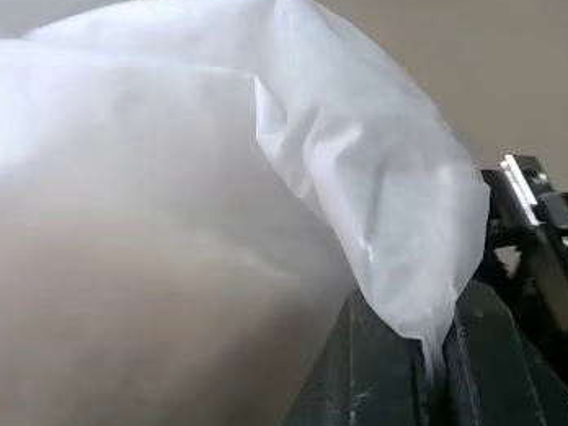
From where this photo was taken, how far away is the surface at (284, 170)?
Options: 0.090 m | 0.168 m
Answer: 0.090 m
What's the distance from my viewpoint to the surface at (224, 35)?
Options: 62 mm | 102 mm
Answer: 102 mm
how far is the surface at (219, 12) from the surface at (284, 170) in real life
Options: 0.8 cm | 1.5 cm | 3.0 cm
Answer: 3.0 cm
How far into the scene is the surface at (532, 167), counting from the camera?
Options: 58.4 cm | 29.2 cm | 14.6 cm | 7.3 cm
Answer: 14.6 cm
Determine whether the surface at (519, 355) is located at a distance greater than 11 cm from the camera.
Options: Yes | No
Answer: No
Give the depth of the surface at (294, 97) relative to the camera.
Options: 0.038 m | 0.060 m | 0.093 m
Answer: 0.093 m
